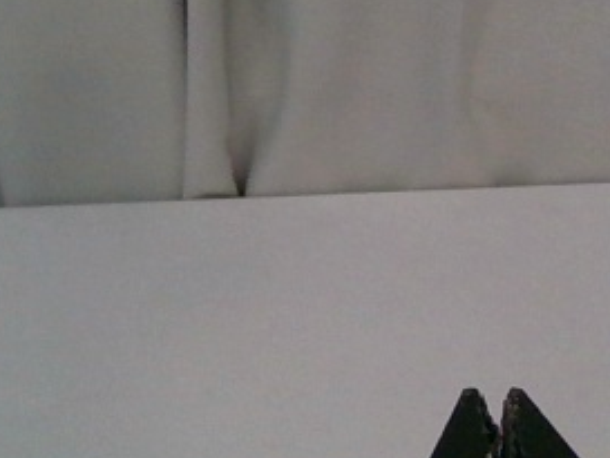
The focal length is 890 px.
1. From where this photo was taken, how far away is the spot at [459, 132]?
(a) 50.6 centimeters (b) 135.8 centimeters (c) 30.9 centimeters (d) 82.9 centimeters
(a) 50.6 centimeters
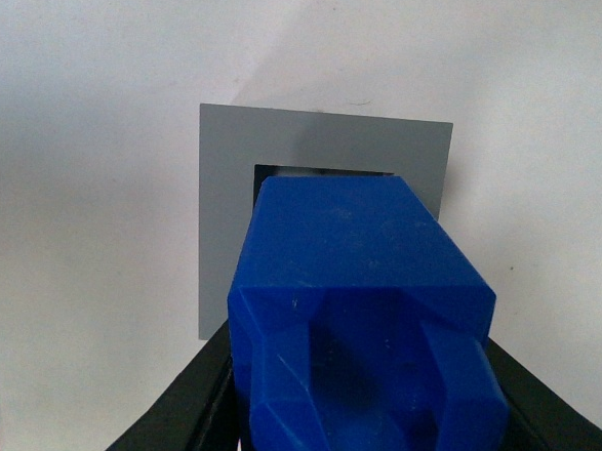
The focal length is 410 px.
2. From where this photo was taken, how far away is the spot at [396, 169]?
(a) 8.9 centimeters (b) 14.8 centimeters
(b) 14.8 centimeters
